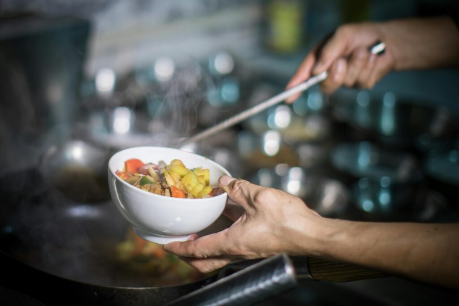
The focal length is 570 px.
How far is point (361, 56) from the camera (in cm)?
83.6
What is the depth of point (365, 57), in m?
0.841
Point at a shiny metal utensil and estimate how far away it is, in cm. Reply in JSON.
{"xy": [270, 102], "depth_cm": 74.9}
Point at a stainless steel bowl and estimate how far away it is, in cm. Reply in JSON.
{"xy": [77, 170], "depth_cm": 87.5}
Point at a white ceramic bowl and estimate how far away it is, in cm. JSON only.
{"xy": [161, 207], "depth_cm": 58.1}
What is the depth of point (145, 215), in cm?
59.3
